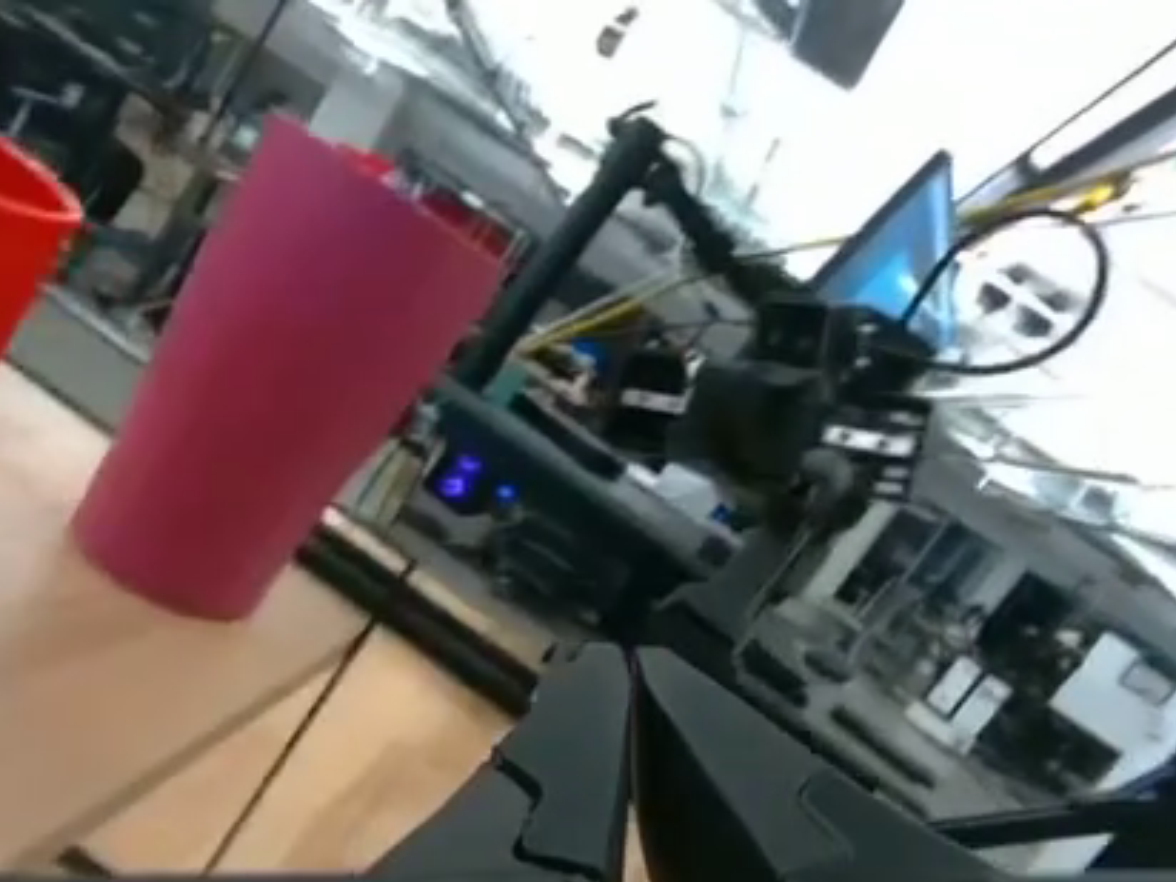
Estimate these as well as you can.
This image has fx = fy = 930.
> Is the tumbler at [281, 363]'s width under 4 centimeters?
no
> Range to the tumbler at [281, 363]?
24 centimeters
